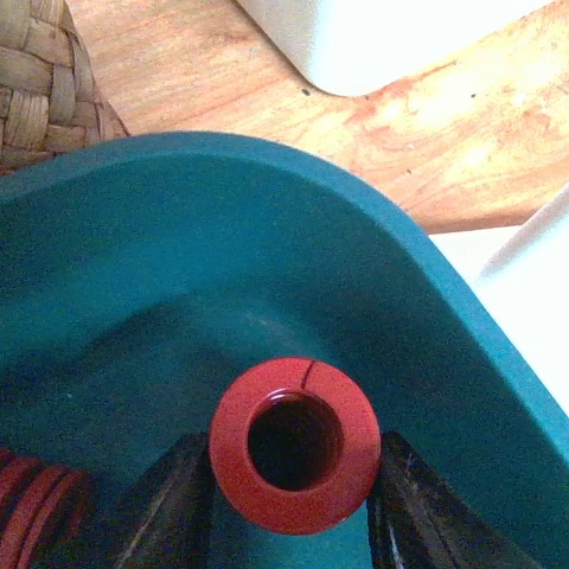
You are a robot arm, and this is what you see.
> Forward distance along the approach axis, fingertips to the teal bin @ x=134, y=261? (in cm) Answer in JSON.
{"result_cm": 2.5}
> For the fingertips to meet the large spring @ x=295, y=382, what sideways, vertical and forward/back shift is required? (in cm) Answer in JSON. Count right and down and forward as positive.
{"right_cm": 0.1, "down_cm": -2.0, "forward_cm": -0.3}
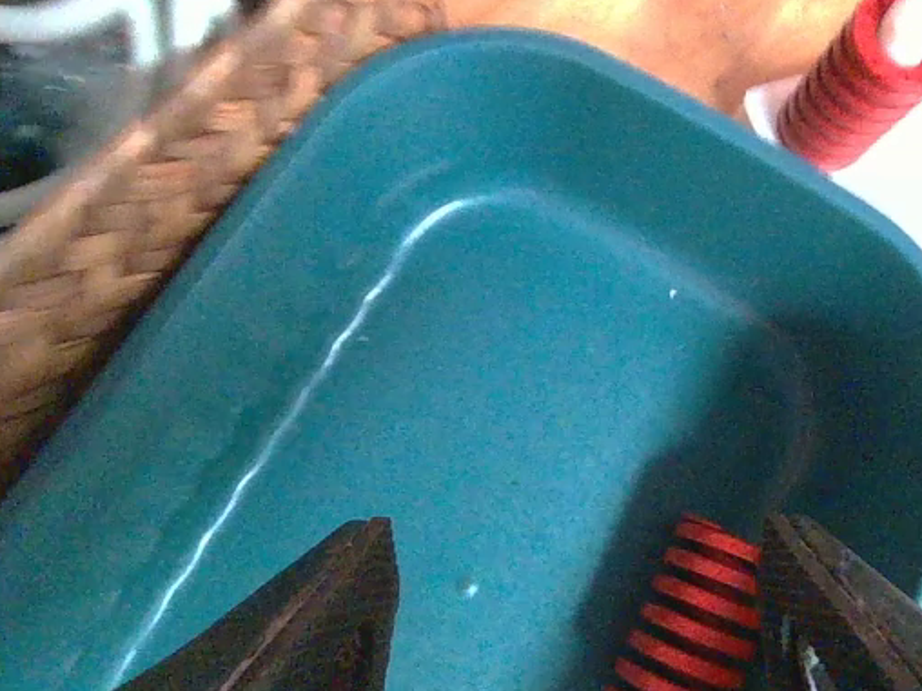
> Forward distance along the approach axis, fingertips to the teal tray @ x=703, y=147? (in cm) Answer in JSON.
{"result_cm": 9.7}
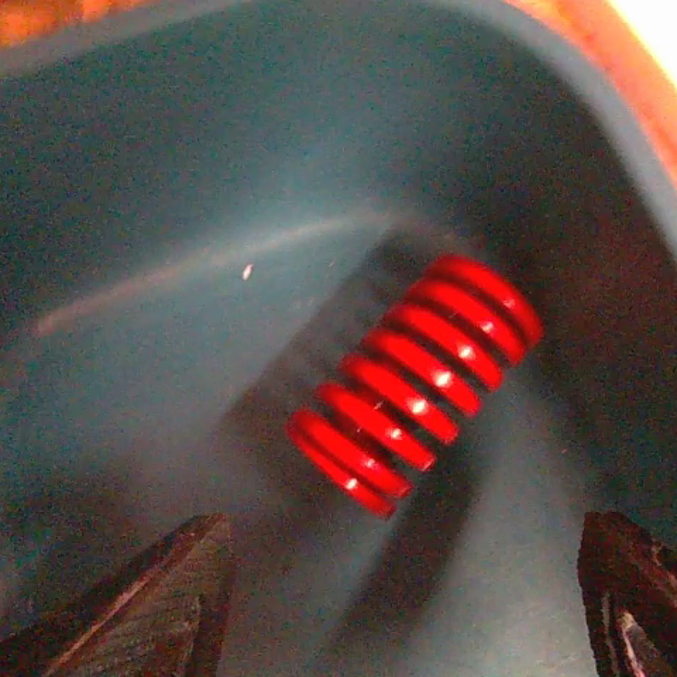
> Forward distance along the approach axis, fingertips to the large red spring @ x=416, y=381? (in cm) Answer in JSON.
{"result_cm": 2.6}
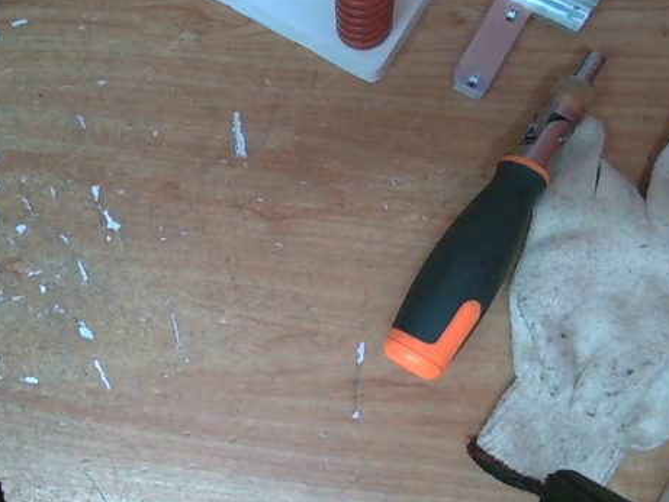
> Forward distance along the approach axis, fingertips to the screwdriver? (in cm) Answer in JSON.
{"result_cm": 17.7}
